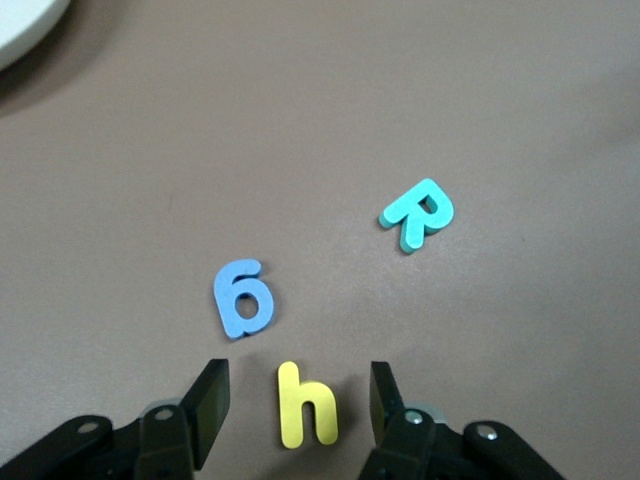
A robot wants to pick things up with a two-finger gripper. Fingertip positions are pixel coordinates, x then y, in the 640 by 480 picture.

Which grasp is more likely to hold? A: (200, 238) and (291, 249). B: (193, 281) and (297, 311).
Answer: B

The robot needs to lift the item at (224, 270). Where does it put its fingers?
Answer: [[194, 315], [293, 282]]

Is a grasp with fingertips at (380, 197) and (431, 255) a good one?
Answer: Yes

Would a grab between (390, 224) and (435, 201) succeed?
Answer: No

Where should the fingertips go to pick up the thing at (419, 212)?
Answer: [[366, 237], [462, 197]]

